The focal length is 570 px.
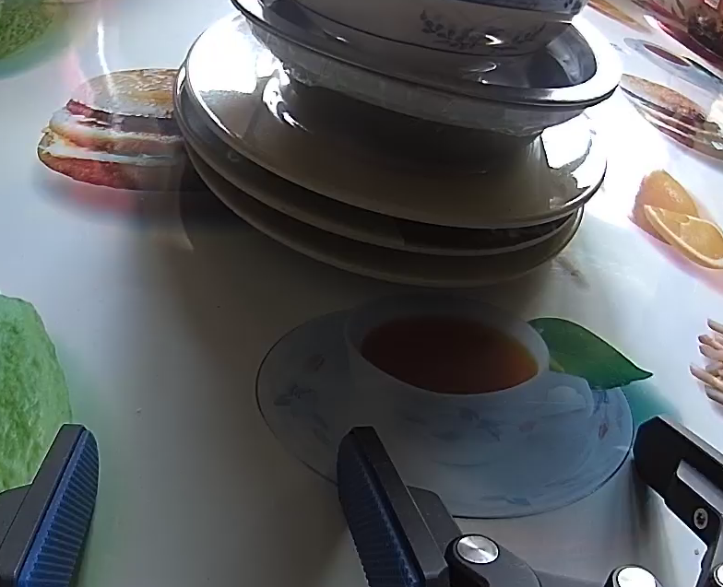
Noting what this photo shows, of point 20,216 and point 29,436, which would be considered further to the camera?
point 20,216

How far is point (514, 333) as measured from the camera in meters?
0.165

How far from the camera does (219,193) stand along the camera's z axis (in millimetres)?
157

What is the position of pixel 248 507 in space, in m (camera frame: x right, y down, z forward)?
(-0.023, 0.047, 0.117)

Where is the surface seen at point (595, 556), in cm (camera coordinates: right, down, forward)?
(6.4, 6.4, 12.5)

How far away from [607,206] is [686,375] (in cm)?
7.9

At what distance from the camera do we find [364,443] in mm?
113

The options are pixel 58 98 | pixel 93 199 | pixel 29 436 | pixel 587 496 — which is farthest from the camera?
pixel 58 98

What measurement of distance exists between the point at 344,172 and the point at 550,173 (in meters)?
0.067

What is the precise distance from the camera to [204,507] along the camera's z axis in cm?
11.4

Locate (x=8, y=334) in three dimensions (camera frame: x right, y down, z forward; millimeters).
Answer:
(-92, 11, 128)

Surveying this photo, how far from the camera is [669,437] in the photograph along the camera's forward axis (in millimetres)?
133

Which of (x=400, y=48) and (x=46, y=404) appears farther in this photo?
(x=400, y=48)

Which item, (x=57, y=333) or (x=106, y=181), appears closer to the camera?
(x=57, y=333)

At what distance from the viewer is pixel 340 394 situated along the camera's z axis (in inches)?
5.51

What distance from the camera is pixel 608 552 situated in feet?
0.415

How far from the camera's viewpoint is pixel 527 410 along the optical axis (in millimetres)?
149

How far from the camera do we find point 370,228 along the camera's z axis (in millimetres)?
142

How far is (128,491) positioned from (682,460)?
0.449 feet

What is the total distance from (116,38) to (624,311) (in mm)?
250

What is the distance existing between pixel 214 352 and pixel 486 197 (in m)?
0.083

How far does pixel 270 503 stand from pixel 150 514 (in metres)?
0.027

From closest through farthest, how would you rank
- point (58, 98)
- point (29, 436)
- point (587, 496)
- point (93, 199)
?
point (29, 436) < point (587, 496) < point (93, 199) < point (58, 98)
